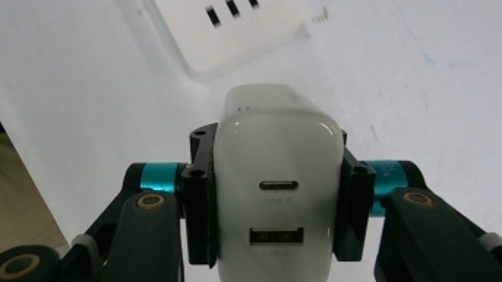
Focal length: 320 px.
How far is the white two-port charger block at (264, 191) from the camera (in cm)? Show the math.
True size ≈ 3.2 cm
Edges: (217, 191), (337, 191)
Size in pixels = 337 − 217 = 120 px
Distance = focal length × true size ÷ size in pixels = 320 × 3.2 ÷ 120 = 8.5 cm
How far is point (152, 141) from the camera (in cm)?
22.7
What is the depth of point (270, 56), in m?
0.234
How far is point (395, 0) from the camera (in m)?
0.242
